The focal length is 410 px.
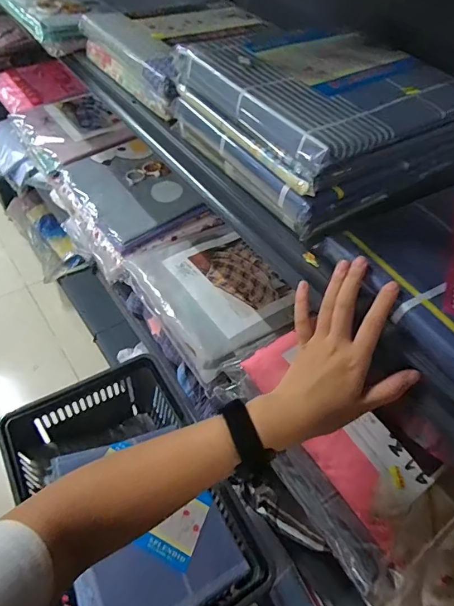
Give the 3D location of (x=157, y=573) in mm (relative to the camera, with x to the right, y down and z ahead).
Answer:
(-108, 416, 640)

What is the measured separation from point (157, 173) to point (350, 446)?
731 millimetres

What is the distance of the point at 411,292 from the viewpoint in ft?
1.21

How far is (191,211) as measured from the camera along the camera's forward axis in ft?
2.92

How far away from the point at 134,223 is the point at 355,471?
0.63 metres

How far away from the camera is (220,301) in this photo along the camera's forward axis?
68.4cm

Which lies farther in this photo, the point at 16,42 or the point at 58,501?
the point at 16,42

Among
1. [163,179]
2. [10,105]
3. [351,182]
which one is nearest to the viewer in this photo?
[351,182]

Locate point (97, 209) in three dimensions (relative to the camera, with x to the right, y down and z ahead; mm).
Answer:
(-282, -205, 883)

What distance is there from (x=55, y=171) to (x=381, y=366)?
911 mm

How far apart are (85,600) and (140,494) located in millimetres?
407

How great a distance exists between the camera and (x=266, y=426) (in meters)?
0.35

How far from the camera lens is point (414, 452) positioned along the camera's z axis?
0.47 meters

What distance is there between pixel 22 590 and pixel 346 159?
0.41m

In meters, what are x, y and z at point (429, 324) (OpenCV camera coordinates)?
(0.173, 0.018, 0.354)

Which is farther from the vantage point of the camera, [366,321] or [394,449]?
[394,449]

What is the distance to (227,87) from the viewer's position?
0.42 m

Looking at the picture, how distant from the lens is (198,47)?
1.525 feet

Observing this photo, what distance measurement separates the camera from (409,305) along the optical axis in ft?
1.19

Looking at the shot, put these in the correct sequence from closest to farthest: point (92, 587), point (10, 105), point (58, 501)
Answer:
point (58, 501) → point (92, 587) → point (10, 105)

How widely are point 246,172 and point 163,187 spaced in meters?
0.50

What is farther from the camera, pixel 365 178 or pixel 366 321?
pixel 365 178

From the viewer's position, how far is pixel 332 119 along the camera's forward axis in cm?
39.5
